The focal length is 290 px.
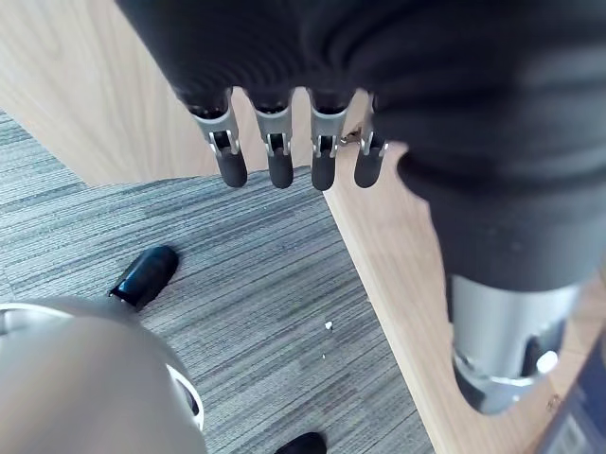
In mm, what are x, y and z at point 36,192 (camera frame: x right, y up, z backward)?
(-482, 75, -503)

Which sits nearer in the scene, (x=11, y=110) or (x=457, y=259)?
(x=457, y=259)

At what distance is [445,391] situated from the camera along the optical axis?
25.04 inches

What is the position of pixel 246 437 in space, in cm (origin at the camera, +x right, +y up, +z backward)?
(-12.1, -38.1, -54.3)

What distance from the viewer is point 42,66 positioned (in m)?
0.217

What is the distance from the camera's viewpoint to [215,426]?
1.735 feet

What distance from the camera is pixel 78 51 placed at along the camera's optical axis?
0.694 ft

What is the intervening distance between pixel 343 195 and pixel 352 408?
0.461 meters

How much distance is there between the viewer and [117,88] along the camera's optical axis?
26.2 cm

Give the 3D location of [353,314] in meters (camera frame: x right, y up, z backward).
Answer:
(0.097, -0.182, -0.657)

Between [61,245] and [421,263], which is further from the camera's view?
[421,263]

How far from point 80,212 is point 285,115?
0.562 meters

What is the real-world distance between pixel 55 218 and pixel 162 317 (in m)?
0.254

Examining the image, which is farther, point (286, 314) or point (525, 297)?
point (286, 314)

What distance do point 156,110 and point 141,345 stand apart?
0.809 feet

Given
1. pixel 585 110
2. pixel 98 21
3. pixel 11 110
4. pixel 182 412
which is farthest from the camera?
pixel 11 110

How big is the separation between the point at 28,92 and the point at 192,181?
1.135 ft

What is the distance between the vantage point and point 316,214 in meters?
0.667

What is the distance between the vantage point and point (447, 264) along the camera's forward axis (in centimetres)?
5.8

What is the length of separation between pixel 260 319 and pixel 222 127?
1.698ft

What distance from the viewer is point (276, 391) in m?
0.574

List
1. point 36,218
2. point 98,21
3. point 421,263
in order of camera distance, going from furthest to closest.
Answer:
point 421,263 > point 36,218 > point 98,21

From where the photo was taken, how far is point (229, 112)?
0.116 metres
